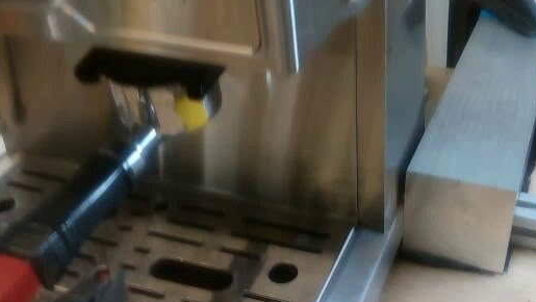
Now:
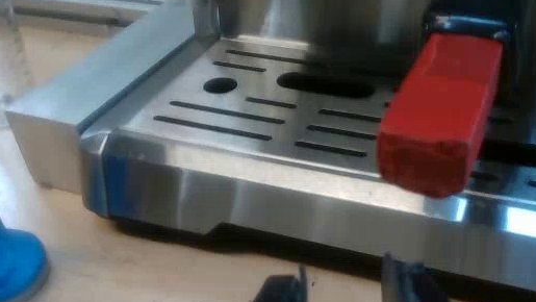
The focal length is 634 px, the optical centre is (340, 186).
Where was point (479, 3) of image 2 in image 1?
[34, 233]
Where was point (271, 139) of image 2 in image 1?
hidden
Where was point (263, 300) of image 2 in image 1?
on the gripper
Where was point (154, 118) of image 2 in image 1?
out of view
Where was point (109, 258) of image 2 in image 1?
out of view
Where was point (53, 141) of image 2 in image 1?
out of view
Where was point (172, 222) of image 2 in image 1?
out of view
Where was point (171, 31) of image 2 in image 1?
out of view
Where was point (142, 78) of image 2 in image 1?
out of view
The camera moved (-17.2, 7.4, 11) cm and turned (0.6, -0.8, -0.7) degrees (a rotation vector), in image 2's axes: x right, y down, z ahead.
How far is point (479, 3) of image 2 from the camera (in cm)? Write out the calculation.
Same point in image 1: (34, 233)
Lens distortion: small
With the camera's turn undone = (34, 233) rotated by (-0.6, 0.8, 0.7) degrees = (44, 236)
Disparity in x = 44 - 479 = -435 px
Pixels from centre = 44 - 340 = -296 px
Depth = (focal length · move right - pixels from centre · move ahead) / disparity = (634 · (-17.2) - (-296) · 11) / (-435) = (-10904.8 - (-3256)) / (-435) = -7648.8 / (-435) = 17.6 cm
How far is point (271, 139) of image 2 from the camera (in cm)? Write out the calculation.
Same point in image 1: hidden, so can't triangulate
Depth ≈ 31.4 cm
